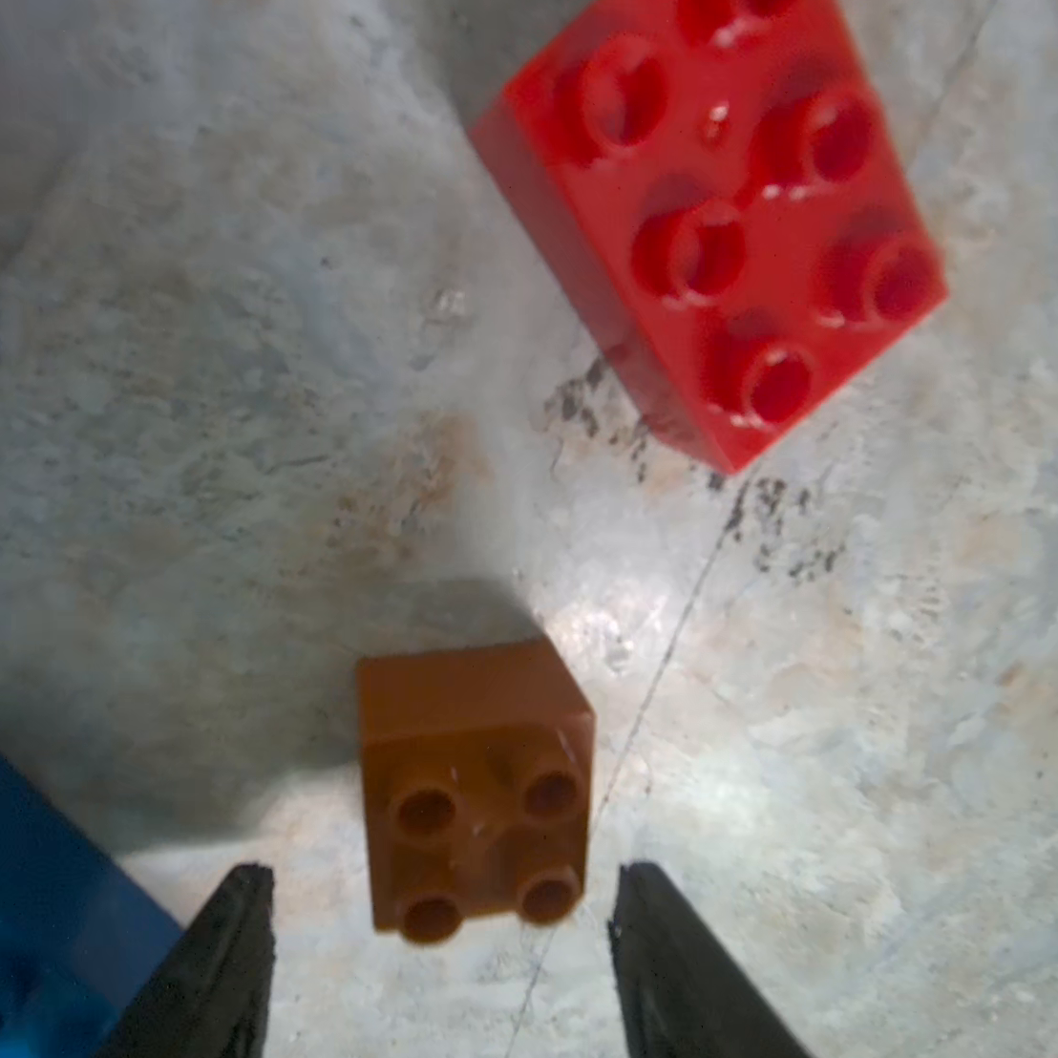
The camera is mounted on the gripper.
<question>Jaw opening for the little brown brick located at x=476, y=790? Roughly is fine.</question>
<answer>0.03 metres</answer>
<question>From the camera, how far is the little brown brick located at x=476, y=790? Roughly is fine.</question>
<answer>0.09 metres</answer>
